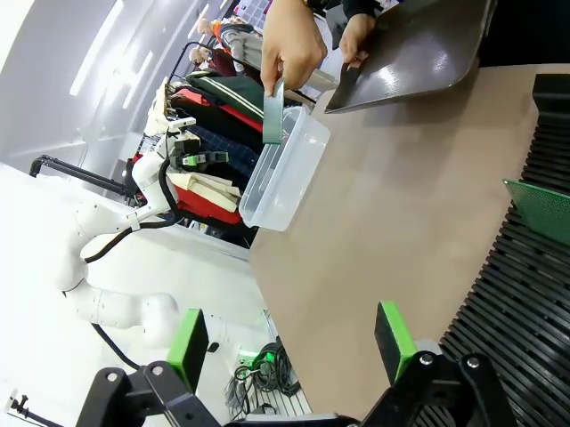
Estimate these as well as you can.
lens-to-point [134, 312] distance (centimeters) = 84.3
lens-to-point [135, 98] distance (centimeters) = 509.7
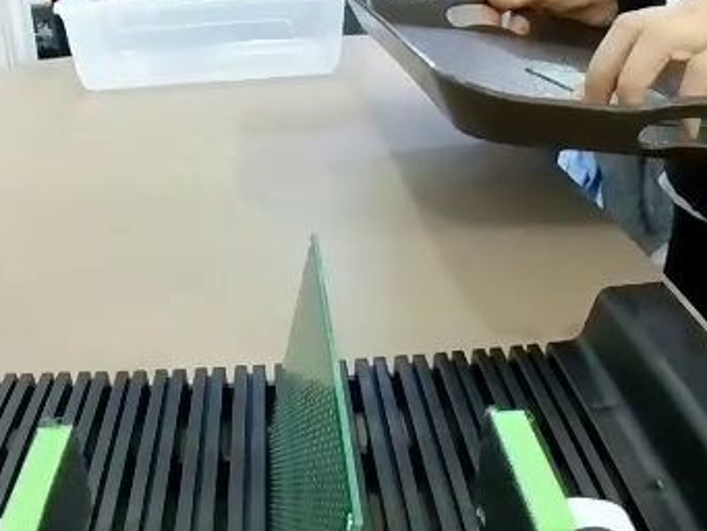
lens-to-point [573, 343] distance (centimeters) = 29.9
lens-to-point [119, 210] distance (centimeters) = 47.2
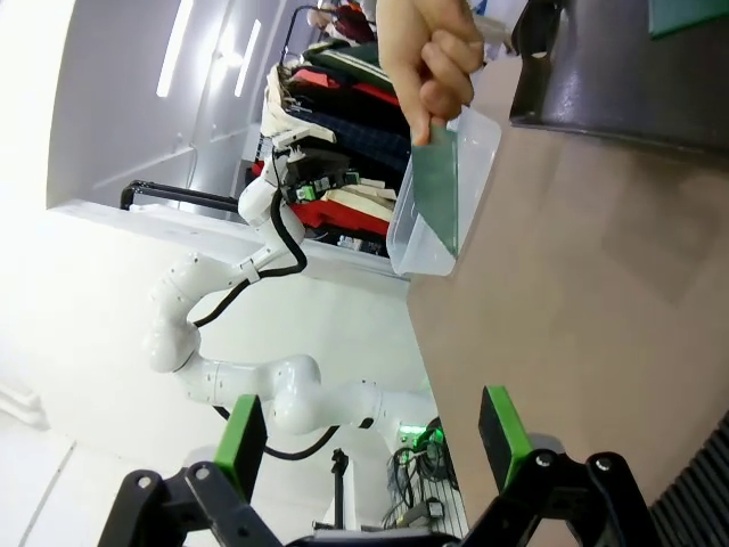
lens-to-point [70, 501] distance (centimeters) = 201.6
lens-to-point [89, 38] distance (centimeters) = 156.3
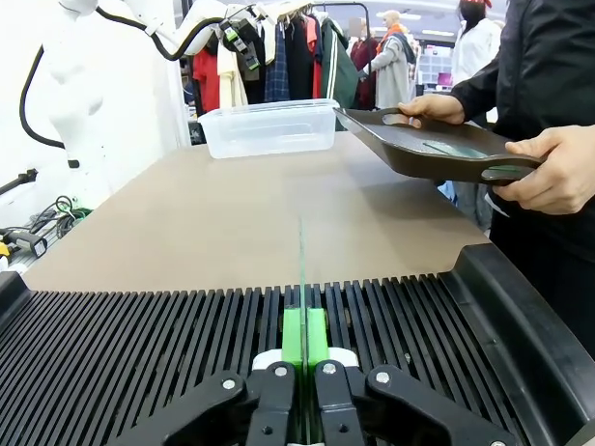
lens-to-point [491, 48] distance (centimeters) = 175.0
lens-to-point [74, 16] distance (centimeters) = 70.5
